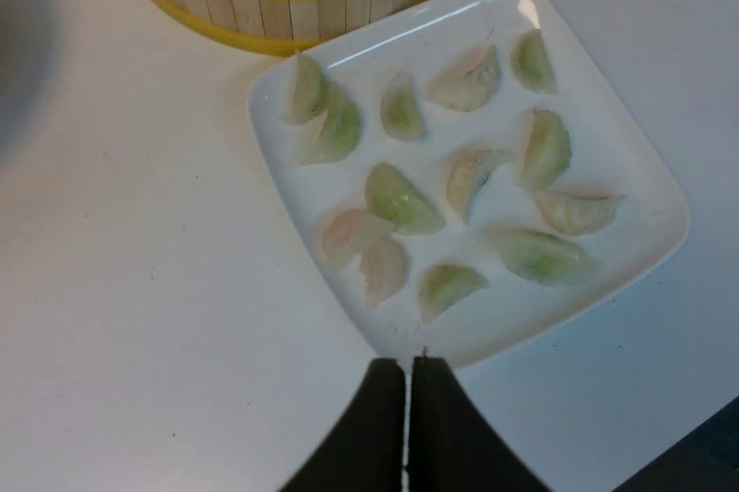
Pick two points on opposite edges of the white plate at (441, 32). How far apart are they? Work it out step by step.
Real size ≈ 23.3 cm
Edge pixels: (383, 20), (553, 326)
Apparent size = √((553 - 383)² + (326 - 20)²) = 350 px
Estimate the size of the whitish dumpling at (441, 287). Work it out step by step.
Real size ≈ 3.8 cm
Edge pixels: (419, 301), (471, 269)
Apparent size = √((471 - 419)² + (301 - 269)²) = 61 px
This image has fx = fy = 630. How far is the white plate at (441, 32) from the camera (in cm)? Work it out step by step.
Distance = focal length × real size / apparent size = 630 × 23.3 / 350 = 41.9 cm
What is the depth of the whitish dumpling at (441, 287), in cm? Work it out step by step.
Distance = focal length × real size / apparent size = 630 × 3.8 / 61 = 39.2 cm
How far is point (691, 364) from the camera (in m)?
0.40
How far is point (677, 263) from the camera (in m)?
0.42
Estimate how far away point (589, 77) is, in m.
0.45
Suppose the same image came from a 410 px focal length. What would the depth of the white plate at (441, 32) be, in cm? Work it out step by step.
Distance = focal length × real size / apparent size = 410 × 23.3 / 350 = 27.3 cm
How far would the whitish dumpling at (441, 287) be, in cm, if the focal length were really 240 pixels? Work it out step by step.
Distance = focal length × real size / apparent size = 240 × 3.8 / 61 = 15.0 cm
